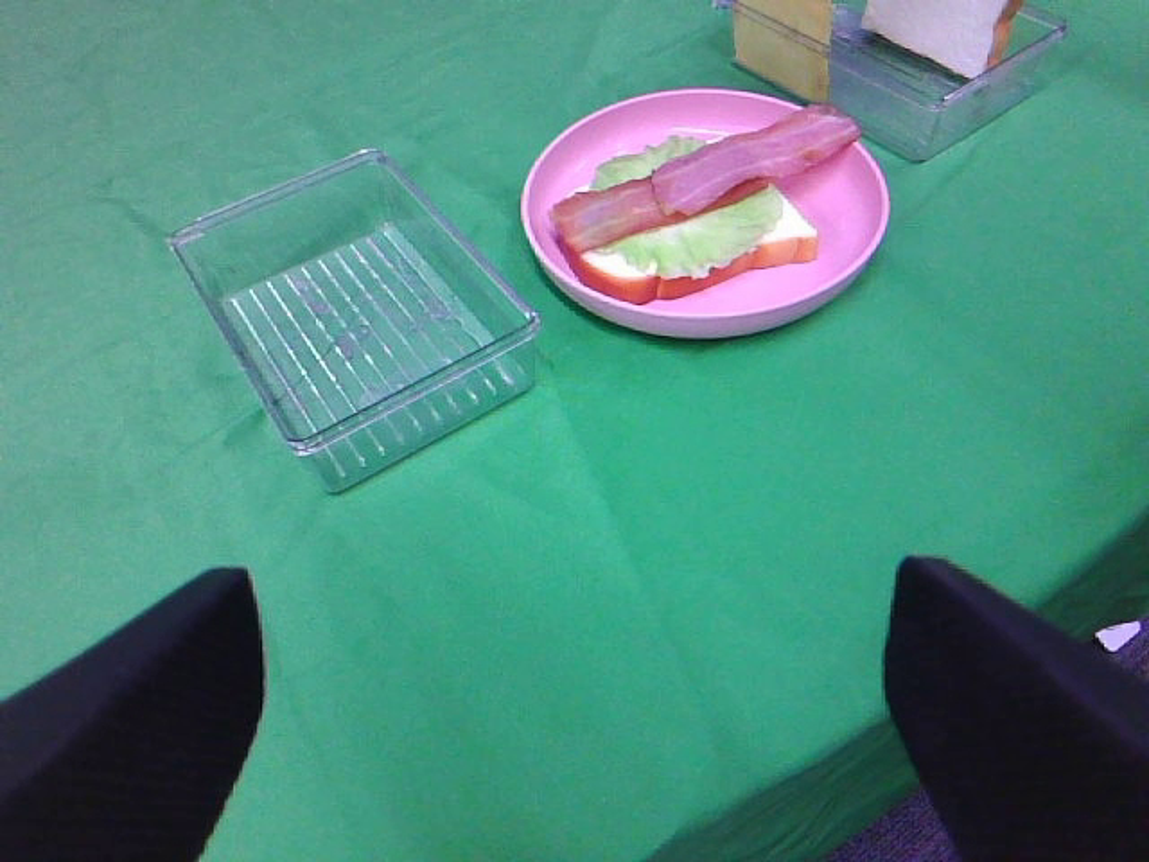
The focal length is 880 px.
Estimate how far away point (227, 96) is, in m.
0.686
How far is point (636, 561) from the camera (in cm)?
40.2
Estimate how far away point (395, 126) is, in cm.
64.3
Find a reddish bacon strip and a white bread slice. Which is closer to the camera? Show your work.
Reddish bacon strip: at (736, 166), depth ≈ 52.3 cm
White bread slice: at (963, 35), depth ≈ 60.8 cm
Compare the depths: 52.3 < 60.8
Closer to the camera: reddish bacon strip
